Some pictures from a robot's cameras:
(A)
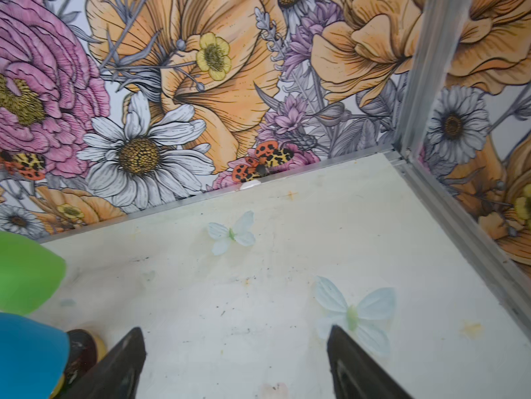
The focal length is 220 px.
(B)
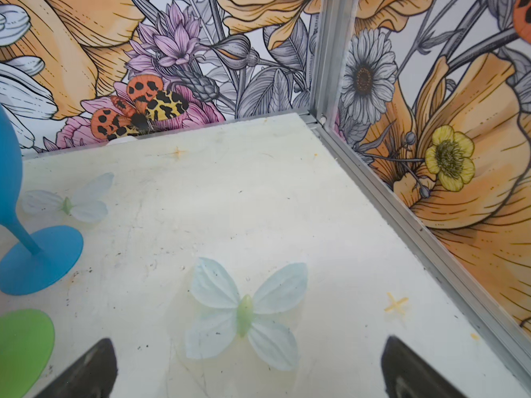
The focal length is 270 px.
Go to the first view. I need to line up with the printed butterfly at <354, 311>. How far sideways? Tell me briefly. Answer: Should be 16.6cm to the right.
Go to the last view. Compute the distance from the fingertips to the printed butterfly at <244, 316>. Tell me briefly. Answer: About 12.7cm straight-line.
